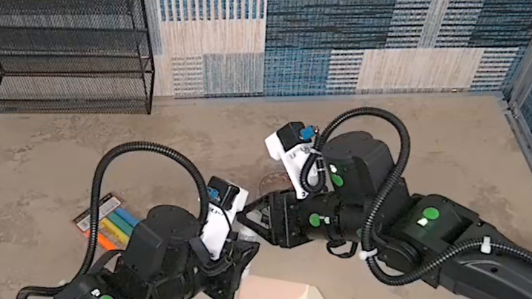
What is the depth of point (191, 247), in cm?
58.0
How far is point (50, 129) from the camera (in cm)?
118.6
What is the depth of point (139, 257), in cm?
57.4
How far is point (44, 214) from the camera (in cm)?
105.3
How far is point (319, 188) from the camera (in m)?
0.67
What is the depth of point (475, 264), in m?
0.52
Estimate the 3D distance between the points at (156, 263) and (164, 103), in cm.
73.0
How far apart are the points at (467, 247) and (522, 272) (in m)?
0.05
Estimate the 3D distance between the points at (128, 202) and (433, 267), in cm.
66.0
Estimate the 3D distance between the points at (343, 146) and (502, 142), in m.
0.70
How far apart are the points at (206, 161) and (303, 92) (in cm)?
29.2
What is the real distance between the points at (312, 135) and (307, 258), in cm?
37.3
